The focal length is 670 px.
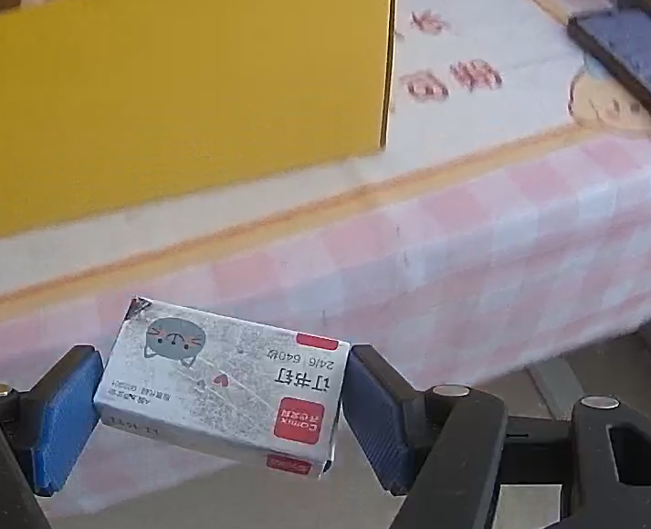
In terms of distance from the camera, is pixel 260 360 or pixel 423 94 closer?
pixel 260 360

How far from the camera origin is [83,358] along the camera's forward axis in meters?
0.130

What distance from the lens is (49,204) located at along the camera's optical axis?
11.78 inches

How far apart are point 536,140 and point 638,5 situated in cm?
19.0

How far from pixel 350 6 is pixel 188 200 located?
0.120 metres

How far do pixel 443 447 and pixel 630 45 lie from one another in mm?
402

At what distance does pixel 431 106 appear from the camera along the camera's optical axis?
372 millimetres

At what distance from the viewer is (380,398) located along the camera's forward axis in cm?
11.8

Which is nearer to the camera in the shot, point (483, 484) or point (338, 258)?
point (483, 484)

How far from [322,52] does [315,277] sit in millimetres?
97

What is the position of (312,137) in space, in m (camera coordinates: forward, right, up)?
(0.323, -0.006, 0.060)

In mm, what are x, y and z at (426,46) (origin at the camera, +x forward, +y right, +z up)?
(411, 66, 135)

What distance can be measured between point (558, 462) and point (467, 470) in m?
0.022

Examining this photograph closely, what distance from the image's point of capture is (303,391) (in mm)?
139

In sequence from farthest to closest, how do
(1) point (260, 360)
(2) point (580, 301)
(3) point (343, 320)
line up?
(2) point (580, 301) > (3) point (343, 320) > (1) point (260, 360)

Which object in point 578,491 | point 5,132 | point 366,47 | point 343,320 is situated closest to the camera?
point 578,491

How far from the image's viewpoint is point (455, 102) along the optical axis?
0.376 m

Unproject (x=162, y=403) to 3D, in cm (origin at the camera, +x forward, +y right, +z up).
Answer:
(13.3, -3.2, -2.8)

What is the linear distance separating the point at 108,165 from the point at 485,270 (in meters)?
0.189

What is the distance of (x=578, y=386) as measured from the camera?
1.074m

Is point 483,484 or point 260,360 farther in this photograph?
point 260,360

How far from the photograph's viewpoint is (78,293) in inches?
11.32

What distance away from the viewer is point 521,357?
1.454ft
